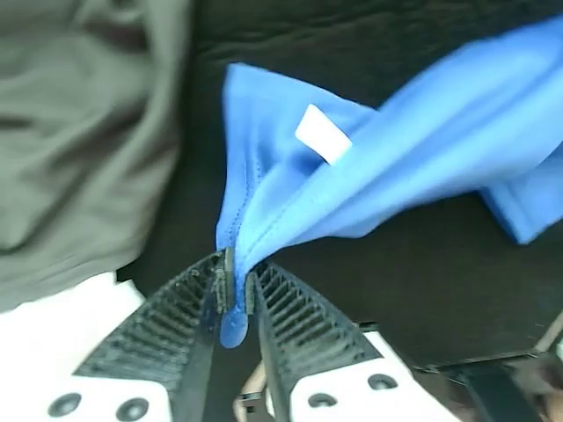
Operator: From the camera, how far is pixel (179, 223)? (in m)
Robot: 0.288
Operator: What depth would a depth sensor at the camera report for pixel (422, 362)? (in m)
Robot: 0.280
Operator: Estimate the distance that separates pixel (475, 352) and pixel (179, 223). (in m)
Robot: 0.226
